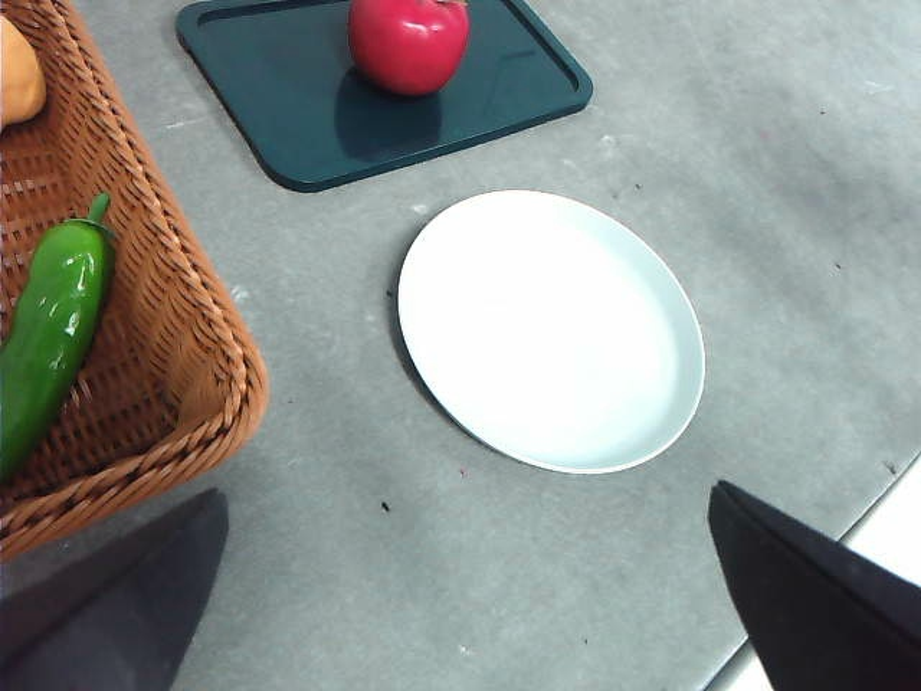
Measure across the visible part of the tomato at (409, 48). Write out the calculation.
Real size ≈ 7.5 cm
Edges: (350, 48), (466, 48)
Size in the image = 466 − 350 = 116 px
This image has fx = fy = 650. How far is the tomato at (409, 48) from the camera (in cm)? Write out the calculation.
Depth = focal length × real size ÷ size in the image = 650 × 7.5 ÷ 116 = 42.0 cm
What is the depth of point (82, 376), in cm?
29.7
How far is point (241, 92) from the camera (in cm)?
41.2
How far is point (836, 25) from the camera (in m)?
0.69
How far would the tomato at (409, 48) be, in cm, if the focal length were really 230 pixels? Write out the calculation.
Depth = focal length × real size ÷ size in the image = 230 × 7.5 ÷ 116 = 14.9 cm
